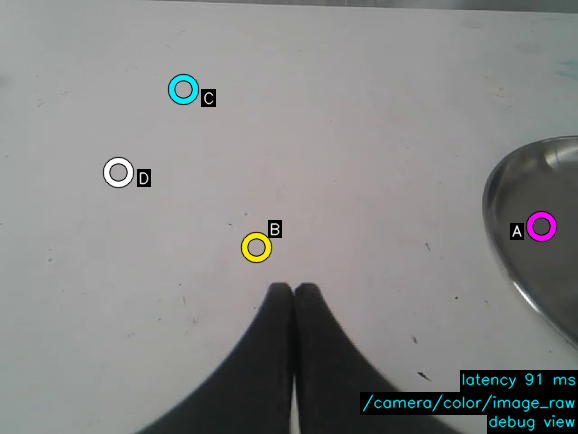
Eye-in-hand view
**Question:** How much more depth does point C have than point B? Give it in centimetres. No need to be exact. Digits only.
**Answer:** 16

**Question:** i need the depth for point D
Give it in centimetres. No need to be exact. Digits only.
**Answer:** 36

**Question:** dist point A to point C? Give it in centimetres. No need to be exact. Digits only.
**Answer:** 35

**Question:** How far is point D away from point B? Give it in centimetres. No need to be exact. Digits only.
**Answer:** 14

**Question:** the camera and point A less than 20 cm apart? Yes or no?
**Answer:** no

